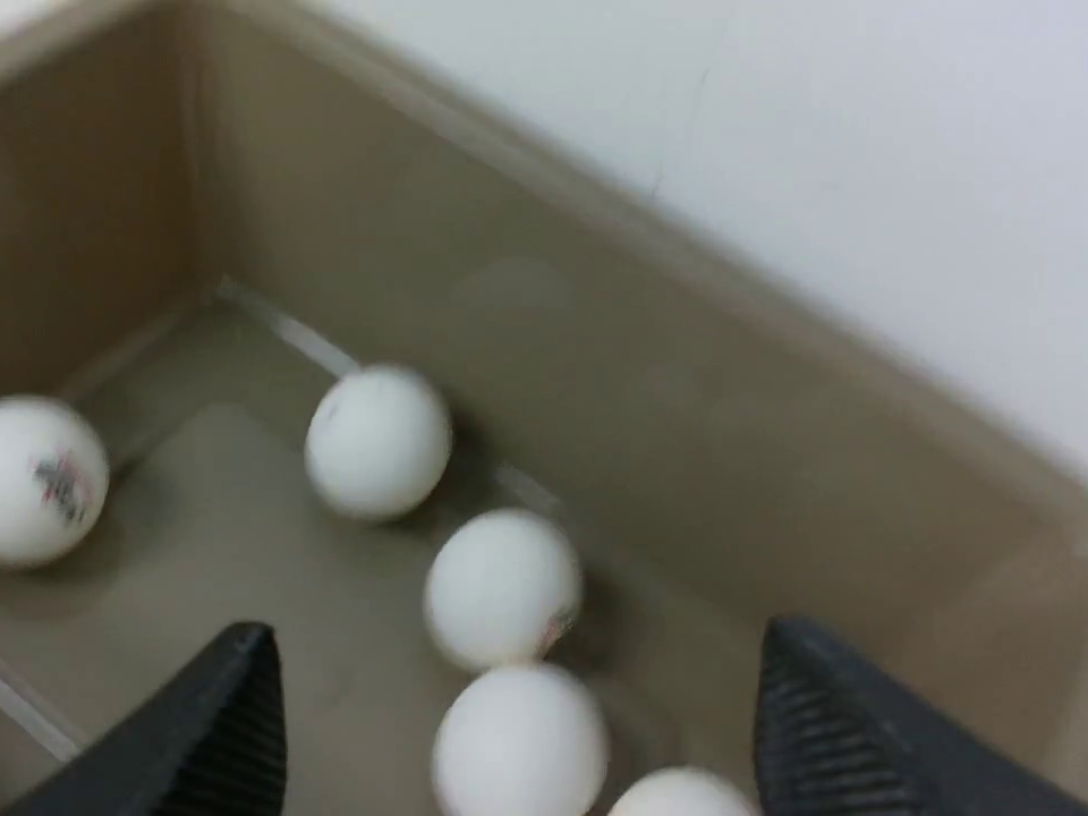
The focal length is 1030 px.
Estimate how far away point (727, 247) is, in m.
0.264
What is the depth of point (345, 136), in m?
0.283
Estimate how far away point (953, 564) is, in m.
0.246
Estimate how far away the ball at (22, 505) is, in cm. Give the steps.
Physical size ≈ 4.4 cm
Edge pixels: (22, 397), (22, 567)
Size in the image = 567 − 397 = 170 px
Depth = focal length × physical size / size in the image = 1030 × 4.4 / 170 = 26.7 cm
